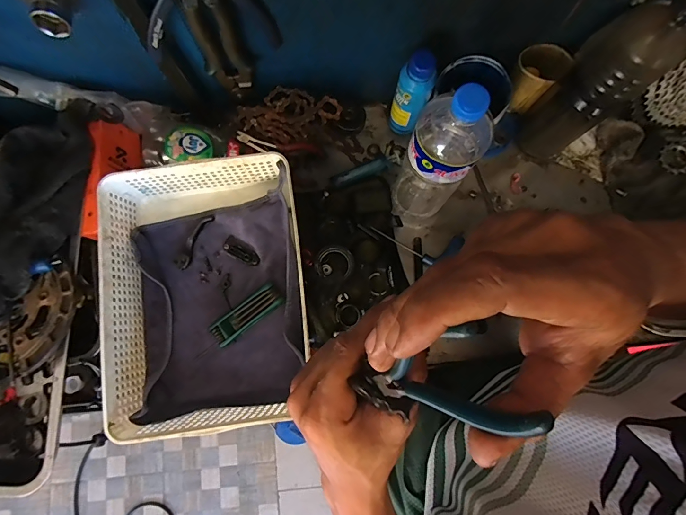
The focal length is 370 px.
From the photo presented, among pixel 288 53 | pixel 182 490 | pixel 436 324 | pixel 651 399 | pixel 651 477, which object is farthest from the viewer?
pixel 182 490

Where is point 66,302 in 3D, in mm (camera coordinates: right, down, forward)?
(-341, 56, 455)

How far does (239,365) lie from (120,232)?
0.241 m

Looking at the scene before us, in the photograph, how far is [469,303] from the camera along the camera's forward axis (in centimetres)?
12.8

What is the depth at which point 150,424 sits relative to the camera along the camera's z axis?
464 millimetres

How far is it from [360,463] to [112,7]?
481mm

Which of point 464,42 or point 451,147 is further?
point 464,42

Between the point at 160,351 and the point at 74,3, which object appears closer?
the point at 74,3

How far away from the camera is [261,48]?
472mm

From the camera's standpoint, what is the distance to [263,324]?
0.510m

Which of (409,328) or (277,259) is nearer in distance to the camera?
(409,328)

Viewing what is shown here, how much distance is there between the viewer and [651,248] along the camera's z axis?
20.4cm

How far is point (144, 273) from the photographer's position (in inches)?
19.85

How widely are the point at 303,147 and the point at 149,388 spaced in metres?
0.409

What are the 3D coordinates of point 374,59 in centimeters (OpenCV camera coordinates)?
(4.4, -27.9, 51.8)

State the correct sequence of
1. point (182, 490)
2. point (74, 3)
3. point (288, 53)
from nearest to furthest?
point (74, 3) → point (288, 53) → point (182, 490)

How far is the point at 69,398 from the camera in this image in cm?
51.3

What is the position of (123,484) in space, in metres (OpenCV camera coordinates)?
(-0.766, 0.792, 1.282)

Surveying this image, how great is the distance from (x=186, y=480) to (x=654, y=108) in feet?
5.251

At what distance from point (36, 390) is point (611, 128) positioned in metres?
0.916

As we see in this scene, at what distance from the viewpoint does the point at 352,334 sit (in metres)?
0.231

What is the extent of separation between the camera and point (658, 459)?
0.654ft

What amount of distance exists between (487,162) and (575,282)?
499mm
